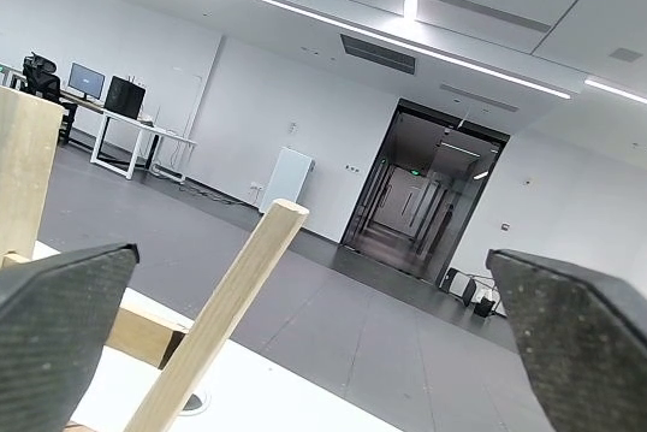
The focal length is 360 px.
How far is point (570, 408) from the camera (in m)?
0.06
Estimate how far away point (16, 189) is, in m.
0.22
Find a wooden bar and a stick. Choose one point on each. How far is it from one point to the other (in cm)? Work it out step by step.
Wooden bar: at (6, 201), depth ≈ 21.5 cm
Stick: at (284, 219), depth ≈ 19.6 cm
Difference in the image plane ≈ 16.5 cm
Depth difference = 21.5 - 19.6 = 1.9 cm
Total distance = sqrt(difference in the image plane^2 + depth difference^2) = sqrt(16.5^2 + 1.9^2) = 16.6 cm
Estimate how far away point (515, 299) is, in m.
0.08
